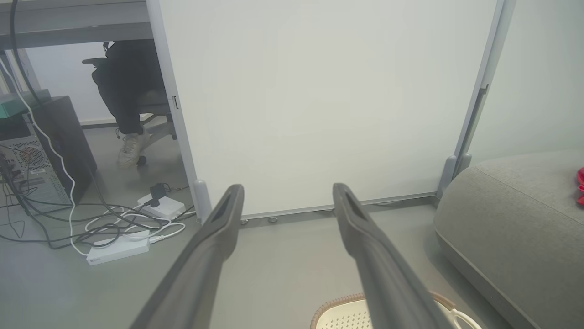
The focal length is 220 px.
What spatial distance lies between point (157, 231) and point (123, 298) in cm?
26.7

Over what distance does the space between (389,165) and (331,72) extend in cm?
40.8

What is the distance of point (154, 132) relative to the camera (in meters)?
1.53

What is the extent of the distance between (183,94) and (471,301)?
0.97m

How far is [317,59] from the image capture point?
61.7 centimetres

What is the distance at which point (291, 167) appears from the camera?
0.76 m

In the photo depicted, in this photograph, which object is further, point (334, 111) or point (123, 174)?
point (123, 174)

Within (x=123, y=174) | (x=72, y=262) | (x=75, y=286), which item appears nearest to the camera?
(x=75, y=286)

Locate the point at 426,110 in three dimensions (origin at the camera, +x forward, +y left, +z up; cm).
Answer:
(75.6, -46.1, 22.0)

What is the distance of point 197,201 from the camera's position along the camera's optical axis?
0.75 m

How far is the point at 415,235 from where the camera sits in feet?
2.69

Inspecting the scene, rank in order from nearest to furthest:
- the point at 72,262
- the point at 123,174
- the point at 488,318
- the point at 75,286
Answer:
the point at 488,318 < the point at 75,286 < the point at 72,262 < the point at 123,174

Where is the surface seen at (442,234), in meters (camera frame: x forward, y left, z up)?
(0.643, -0.442, -0.176)

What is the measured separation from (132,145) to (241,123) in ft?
3.29

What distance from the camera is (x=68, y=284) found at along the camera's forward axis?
65.0 centimetres

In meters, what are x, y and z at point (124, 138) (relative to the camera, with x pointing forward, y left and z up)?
(1.268, 0.974, 0.210)

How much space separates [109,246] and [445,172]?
4.296 feet

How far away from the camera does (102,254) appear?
28.83 inches

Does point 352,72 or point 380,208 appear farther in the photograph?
point 380,208

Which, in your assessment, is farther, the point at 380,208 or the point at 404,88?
the point at 380,208

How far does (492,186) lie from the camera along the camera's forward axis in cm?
50.9

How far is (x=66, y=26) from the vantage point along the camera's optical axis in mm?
540

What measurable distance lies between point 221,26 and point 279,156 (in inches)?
15.19
